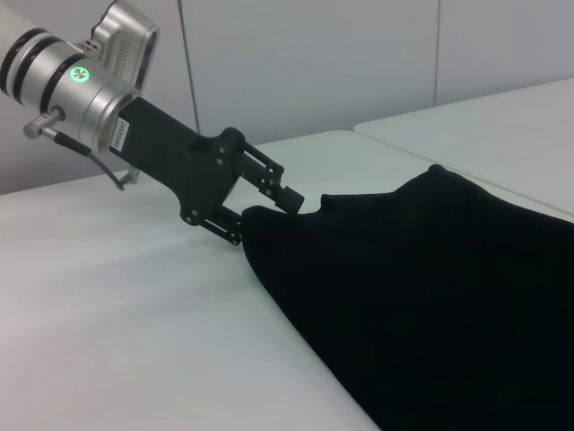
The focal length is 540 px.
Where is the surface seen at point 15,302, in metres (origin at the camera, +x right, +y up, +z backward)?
(-0.205, -0.064, -0.407)

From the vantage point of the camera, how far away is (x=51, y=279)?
434 millimetres

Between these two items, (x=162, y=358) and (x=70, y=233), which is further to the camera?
(x=70, y=233)

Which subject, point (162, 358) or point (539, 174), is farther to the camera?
point (539, 174)

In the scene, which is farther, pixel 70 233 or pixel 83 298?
pixel 70 233

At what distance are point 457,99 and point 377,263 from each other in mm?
584

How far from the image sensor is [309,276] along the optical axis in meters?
0.400

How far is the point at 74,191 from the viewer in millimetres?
615

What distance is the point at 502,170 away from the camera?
1.921 ft

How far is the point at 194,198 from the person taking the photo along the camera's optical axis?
0.415m

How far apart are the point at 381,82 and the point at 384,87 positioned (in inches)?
0.40

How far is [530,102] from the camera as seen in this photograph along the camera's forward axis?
842 mm

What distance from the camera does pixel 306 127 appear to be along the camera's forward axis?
0.818m

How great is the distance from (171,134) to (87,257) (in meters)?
0.144

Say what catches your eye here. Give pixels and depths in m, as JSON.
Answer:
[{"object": "shirt", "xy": [421, 297], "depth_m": 0.368}]

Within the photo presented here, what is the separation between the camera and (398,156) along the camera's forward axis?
25.64 inches

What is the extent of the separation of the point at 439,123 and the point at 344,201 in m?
0.327

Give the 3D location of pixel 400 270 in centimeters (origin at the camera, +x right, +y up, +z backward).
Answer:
(7.9, -4.0, -40.0)
